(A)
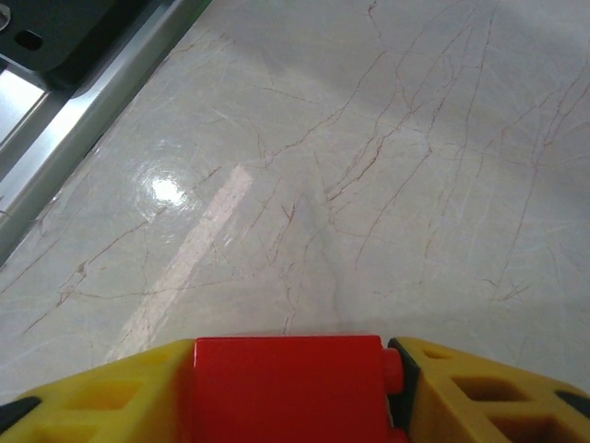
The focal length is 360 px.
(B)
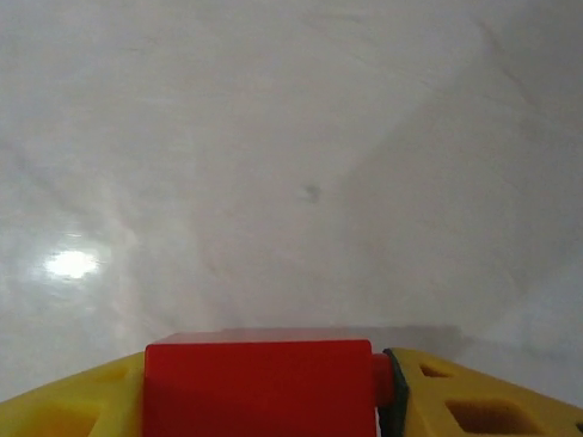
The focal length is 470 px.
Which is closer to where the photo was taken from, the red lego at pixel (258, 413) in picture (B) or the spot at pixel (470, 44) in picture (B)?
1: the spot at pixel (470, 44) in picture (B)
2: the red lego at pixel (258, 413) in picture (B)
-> 2: the red lego at pixel (258, 413) in picture (B)
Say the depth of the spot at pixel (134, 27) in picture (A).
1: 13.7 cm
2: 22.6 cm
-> 1: 13.7 cm
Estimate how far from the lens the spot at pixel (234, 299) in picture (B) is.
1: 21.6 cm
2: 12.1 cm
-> 2: 12.1 cm
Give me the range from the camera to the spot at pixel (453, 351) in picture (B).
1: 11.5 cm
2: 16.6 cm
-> 1: 11.5 cm
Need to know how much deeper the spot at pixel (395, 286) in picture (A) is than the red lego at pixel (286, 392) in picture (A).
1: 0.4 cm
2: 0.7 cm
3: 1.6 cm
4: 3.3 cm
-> 4: 3.3 cm
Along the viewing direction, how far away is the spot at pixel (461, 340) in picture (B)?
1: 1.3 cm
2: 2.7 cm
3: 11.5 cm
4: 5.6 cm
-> 3: 11.5 cm
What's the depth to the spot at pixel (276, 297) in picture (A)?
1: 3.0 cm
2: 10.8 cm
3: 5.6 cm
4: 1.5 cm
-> 2: 10.8 cm
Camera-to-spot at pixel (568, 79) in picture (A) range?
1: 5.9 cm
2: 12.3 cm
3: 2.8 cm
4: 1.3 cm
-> 2: 12.3 cm
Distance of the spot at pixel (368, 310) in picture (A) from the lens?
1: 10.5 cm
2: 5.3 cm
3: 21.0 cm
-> 1: 10.5 cm
